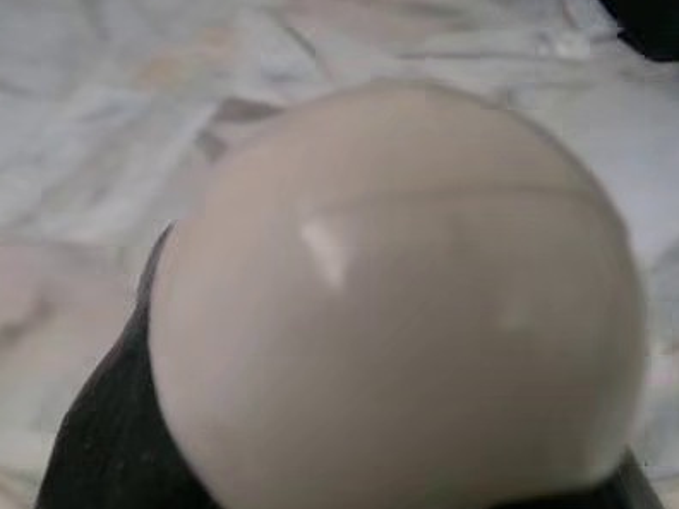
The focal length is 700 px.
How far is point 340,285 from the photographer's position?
0.061 m

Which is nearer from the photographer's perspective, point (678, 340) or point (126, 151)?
point (678, 340)

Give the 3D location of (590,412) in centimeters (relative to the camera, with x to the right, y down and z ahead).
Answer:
(2.3, 1.4, 6.7)

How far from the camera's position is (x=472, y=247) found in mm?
62

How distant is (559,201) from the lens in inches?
2.67

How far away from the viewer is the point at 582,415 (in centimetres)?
6.6

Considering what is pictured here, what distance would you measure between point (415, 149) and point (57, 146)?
122.7cm

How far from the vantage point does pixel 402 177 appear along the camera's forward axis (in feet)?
0.208

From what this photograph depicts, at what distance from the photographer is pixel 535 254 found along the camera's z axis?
6.4 cm

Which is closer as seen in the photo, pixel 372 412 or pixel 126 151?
pixel 372 412

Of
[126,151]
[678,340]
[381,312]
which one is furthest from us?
[126,151]

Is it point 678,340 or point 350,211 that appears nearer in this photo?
point 350,211

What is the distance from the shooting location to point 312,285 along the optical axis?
0.200 ft

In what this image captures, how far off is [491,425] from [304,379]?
0.017 meters

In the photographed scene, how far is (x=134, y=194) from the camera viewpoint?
3.595ft

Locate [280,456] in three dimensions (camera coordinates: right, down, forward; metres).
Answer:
(-0.005, 0.018, 0.064)

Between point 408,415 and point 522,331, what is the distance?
0.040 ft

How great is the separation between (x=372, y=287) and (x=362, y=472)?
1.7 cm

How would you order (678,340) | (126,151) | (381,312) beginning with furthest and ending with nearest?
(126,151)
(678,340)
(381,312)

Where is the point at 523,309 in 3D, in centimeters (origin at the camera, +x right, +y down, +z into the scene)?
(1.6, 0.5, 6.2)

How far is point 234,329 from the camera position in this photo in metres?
0.064

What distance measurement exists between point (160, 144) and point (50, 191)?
0.657 feet
